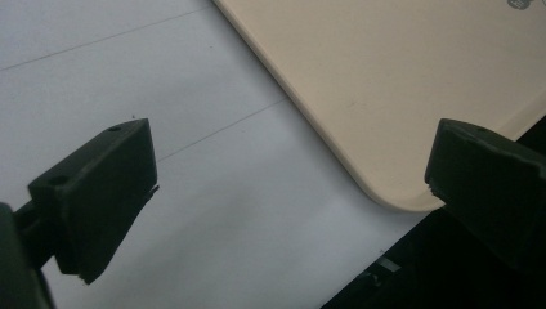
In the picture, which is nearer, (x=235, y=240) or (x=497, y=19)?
(x=235, y=240)

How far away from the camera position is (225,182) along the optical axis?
161 millimetres

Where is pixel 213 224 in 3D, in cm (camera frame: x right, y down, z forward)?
(-3.2, 3.8, 15.1)

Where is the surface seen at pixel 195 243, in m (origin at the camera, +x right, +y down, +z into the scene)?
(-0.041, 0.047, 0.146)

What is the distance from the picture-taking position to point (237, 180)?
162 mm

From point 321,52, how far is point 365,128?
65mm

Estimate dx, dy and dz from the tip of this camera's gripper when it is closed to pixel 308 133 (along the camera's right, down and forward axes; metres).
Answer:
(0.018, -0.009, 0.074)

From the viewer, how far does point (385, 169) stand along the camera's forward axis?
0.580 ft

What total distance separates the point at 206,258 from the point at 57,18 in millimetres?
184

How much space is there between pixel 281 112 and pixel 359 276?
0.108m

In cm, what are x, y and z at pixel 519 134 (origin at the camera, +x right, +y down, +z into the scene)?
(17.3, -1.4, 19.5)

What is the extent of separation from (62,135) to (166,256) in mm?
90

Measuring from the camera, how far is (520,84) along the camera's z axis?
21.9 cm

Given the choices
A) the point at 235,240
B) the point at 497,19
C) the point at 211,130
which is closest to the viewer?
the point at 235,240

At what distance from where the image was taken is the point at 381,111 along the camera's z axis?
0.192m

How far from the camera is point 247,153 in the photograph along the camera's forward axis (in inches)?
6.68

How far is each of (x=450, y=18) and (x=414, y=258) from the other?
201 millimetres

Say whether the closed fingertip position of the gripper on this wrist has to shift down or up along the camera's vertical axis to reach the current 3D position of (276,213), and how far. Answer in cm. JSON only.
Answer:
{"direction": "down", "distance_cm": 3.8}

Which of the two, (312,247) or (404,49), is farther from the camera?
(404,49)

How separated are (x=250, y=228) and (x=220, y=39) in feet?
0.438

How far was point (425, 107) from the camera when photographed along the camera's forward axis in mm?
199

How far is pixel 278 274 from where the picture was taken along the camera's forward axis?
14.7 cm

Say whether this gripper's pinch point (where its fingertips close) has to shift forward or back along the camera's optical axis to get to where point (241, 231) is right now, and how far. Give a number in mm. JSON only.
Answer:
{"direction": "forward", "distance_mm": 45}

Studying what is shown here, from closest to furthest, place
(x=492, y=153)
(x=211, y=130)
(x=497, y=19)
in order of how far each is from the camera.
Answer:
(x=492, y=153), (x=211, y=130), (x=497, y=19)

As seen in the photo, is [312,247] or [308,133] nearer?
[312,247]

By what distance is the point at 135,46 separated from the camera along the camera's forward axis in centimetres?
18.5

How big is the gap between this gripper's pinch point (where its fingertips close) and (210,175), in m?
0.069
